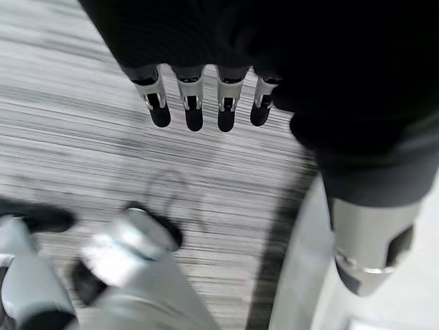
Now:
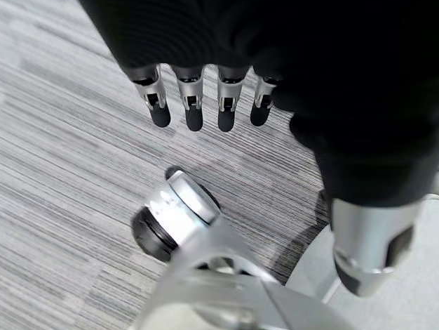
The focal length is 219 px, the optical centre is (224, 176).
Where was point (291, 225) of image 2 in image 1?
[277, 182]
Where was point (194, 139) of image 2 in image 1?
hidden
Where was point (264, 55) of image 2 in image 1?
on the gripper
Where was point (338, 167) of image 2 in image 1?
on the gripper
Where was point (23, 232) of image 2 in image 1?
hidden
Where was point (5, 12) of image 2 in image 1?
out of view
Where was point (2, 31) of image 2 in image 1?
out of view
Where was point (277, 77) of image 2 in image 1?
on the gripper
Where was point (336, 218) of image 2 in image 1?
on the gripper
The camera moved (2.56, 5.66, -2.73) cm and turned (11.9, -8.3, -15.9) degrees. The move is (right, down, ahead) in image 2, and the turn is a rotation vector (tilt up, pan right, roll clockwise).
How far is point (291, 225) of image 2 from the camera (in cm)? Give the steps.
In image 1: (277, 182)
Lens distortion: small
With the camera's turn undone = (277, 182) rotated by (-11.9, 8.3, 15.9) degrees = (304, 250)
Shift in y = 250 - 225 = 25 px
Pixels from centre = 250 - 176 = 74 px
Depth = (focal length * move down - pixels from centre * move ahead) / shift = (219 * 5.66 - 74 * (-2.73)) / 25 = (1239.54 - (-202.02)) / 25 = 1441.56 / 25 = 57.7 cm
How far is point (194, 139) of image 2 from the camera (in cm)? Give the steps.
In image 1: hidden, so can't triangulate
Estimated depth: about 59.0 cm
